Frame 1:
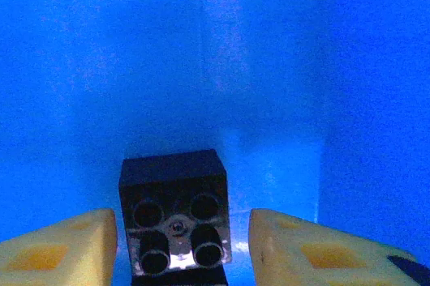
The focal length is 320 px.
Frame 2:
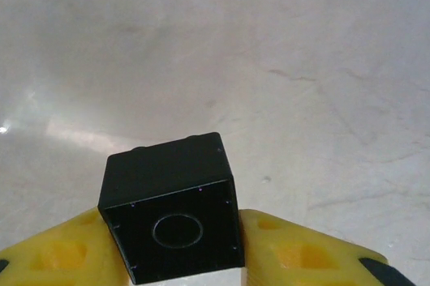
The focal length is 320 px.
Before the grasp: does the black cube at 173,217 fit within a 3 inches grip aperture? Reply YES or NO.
YES.

